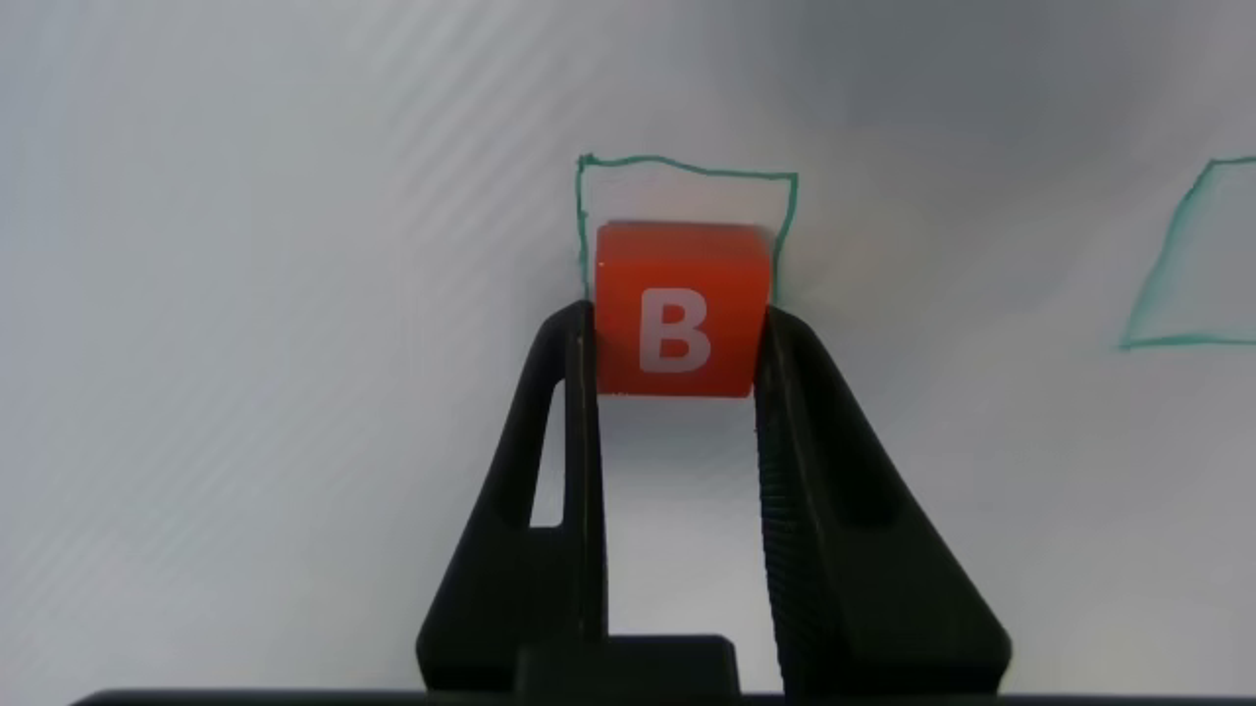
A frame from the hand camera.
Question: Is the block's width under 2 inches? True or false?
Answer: True.

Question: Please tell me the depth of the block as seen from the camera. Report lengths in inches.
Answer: Roughly 4.4 inches.

